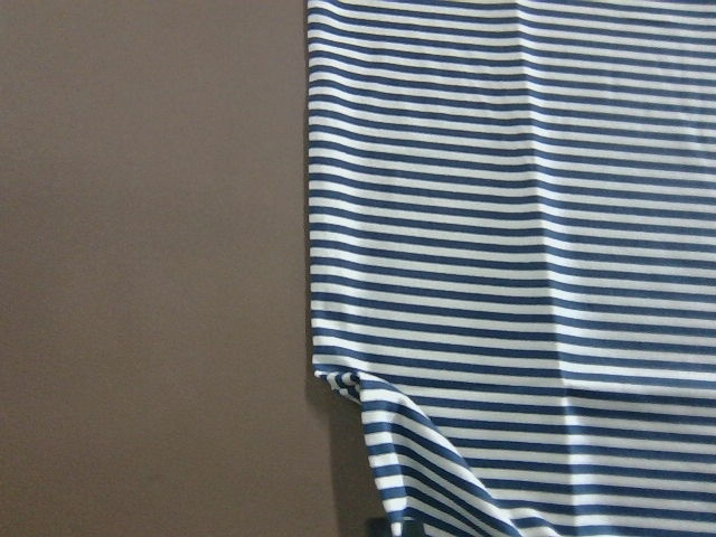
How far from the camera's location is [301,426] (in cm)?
17.7

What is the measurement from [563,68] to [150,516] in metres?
0.229

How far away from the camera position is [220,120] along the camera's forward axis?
20.0 cm

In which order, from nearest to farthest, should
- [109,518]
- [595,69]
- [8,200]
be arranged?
1. [109,518]
2. [8,200]
3. [595,69]

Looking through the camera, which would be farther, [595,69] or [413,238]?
[595,69]

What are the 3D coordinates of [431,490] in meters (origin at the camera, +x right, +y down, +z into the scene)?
(0.023, 0.068, 0.163)

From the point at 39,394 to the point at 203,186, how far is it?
9.1 centimetres

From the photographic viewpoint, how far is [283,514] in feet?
0.561

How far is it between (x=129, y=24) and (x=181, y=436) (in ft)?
0.528

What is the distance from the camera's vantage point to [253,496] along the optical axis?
172 millimetres

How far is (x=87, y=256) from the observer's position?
0.187m

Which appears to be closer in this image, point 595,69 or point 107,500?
point 107,500

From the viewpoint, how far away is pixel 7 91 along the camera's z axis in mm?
199

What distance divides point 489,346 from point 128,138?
155mm

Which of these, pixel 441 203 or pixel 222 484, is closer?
pixel 222 484

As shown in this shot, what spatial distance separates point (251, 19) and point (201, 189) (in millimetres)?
74

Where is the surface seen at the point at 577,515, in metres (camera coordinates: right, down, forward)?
(0.074, 0.082, 0.174)

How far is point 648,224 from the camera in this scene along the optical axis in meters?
0.199

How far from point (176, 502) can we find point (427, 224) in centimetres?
13.0

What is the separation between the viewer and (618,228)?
0.198 m

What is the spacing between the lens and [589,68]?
0.709 feet

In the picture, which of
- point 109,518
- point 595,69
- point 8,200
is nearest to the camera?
point 109,518

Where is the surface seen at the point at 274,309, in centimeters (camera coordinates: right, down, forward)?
(-3.0, 1.3, 18.6)
